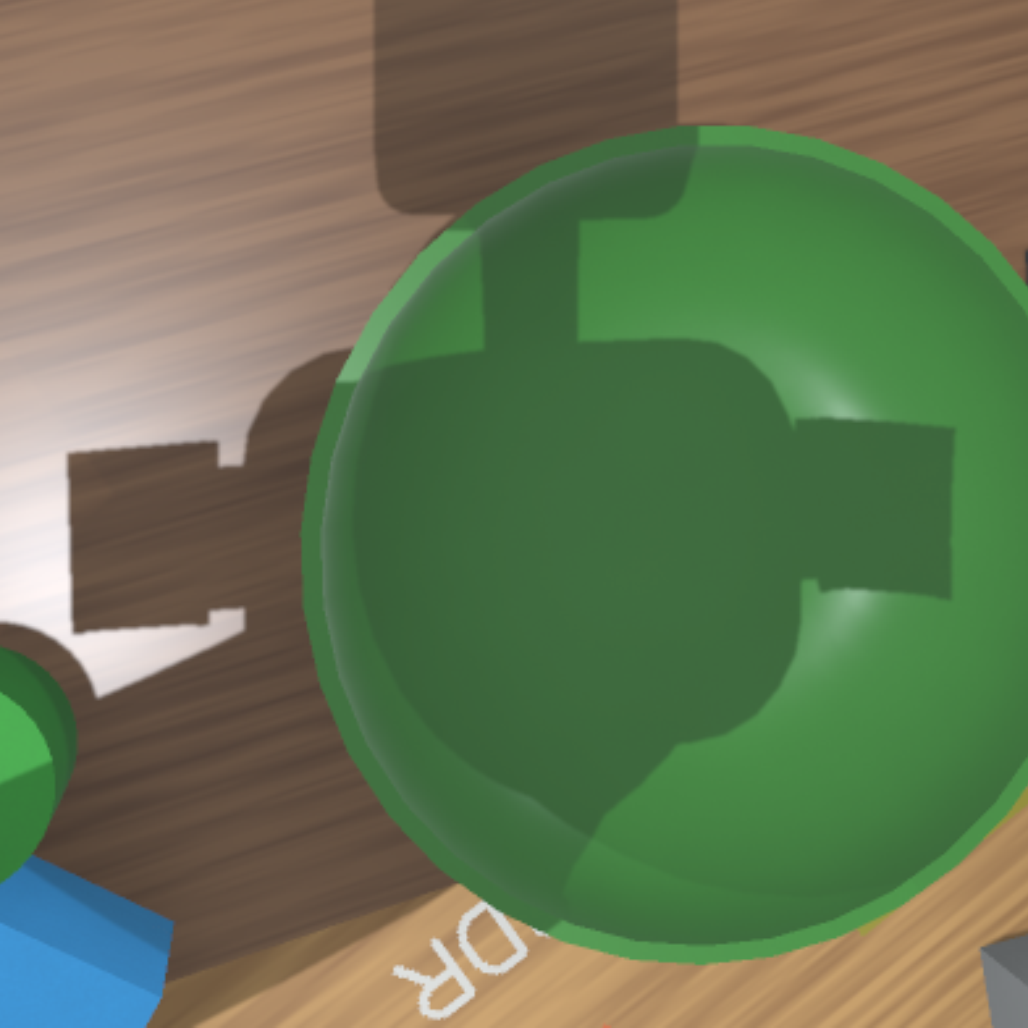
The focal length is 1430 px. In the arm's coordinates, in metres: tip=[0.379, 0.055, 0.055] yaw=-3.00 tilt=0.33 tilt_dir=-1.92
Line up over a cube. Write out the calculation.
Cube: pixel (53, 958)
Spot straight below the gripper: (383, 603)
Offset right in the picture ≈ -0.051 m
Offset up in the picture ≈ -0.048 m
Picture right, in the arm's axes = (cos(yaw), sin(yaw)) = (cos(-3.00), sin(-3.00)) = (-0.990, -0.141)
Picture up, in the arm's axes = (-sin(yaw), cos(yaw)) = (0.141, -0.990)
Move = offset right * picture right + offset up * picture up = -0.051 * (-0.990, -0.141) + (-0.048) * (0.141, -0.990) = (0.044, 0.055) m
Target = tip + move = (0.379, 0.055) + (0.044, 0.055) = (0.423, 0.110) m
Distance to move = sqrt(0.044^2 + 0.055^2) = 0.070 m
Already lined up (within 0.02 m)? 0.070 >= 0.02, so no
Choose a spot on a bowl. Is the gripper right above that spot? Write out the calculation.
Bowl: pixel (704, 544)
Spot straight below the gripper: (383, 603)
Offset right in the picture ≈ 0.059 m
Offset up in the picture ≈ 0.006 m
Picture right, in the arm's axes = (cos(yaw), sin(yaw)) = (cos(-3.00), sin(-3.00)) = (-0.990, -0.141)
Picture up, in the arm's axes = (-sin(yaw), cos(yaw)) = (0.141, -0.990)
Move = offset right * picture right + offset up * picture up = 0.059 * (-0.990, -0.141) + 0.006 * (0.141, -0.990) = (-0.058, -0.014) m
Target = tip + move = (0.379, 0.055) + (-0.058, -0.014) = (0.321, 0.041) m
Distance to move = sqrt((-0.058)^2 + (-0.014)^2) = 0.060 m
Lined up (within 0.02 m)? 0.060 >= 0.02, so no
